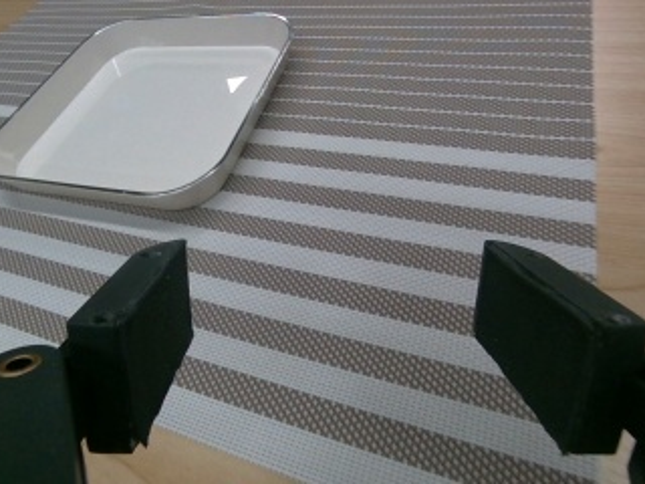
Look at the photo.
<question>I want to know how far the tray at (144, 107) is from the camera. [cm]</question>
<answer>25.7cm</answer>
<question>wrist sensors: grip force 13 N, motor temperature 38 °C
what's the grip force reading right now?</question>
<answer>the grip force reads 13 N.</answer>
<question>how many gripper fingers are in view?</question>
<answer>two of them</answer>
<question>Please tell me the depth of the spot at (555, 101) as seen from the camera. [cm]</question>
<answer>21.2cm</answer>
<question>Where along the depth axis is the spot at (285, 176), counting from the camera, in cm?</question>
<answer>20.8cm</answer>
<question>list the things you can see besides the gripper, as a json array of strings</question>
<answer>["white tray", "striped placemat", "wooden table"]</answer>
<question>How far off is the spot at (339, 150) from whoever took this picture, in cm?</question>
<answer>21.3cm</answer>
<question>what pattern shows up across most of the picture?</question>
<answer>it's a pattern of white and grey-brown stripes with a woven texture.</answer>
